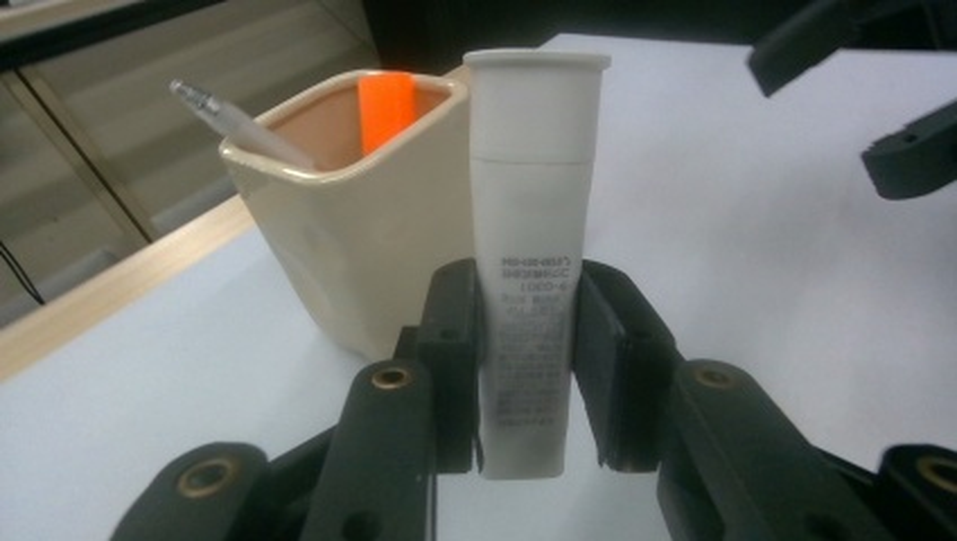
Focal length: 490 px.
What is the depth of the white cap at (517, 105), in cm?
8.3
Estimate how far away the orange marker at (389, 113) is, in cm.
20.9
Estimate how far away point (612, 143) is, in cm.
35.3
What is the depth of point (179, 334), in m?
0.27
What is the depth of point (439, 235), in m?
0.19
